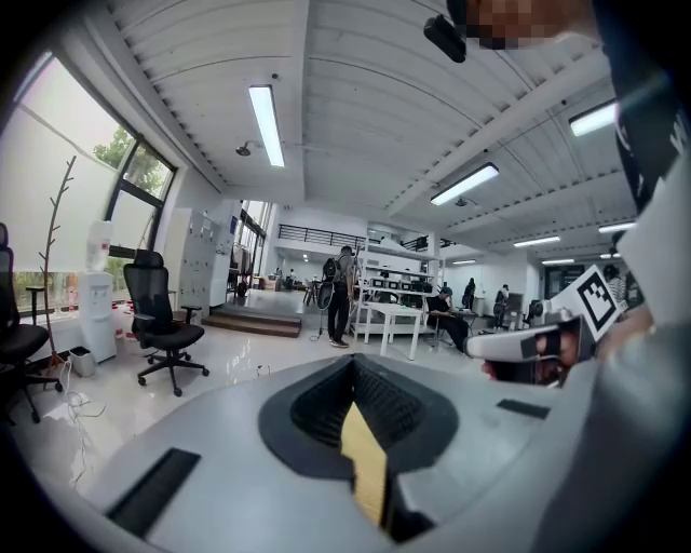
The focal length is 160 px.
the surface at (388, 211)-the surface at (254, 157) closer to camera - The surface at (254, 157).
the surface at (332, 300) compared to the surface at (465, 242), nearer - The surface at (332, 300).
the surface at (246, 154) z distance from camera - 1.6 m.
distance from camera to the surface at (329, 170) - 2.5 m.
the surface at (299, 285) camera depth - 5.0 m.
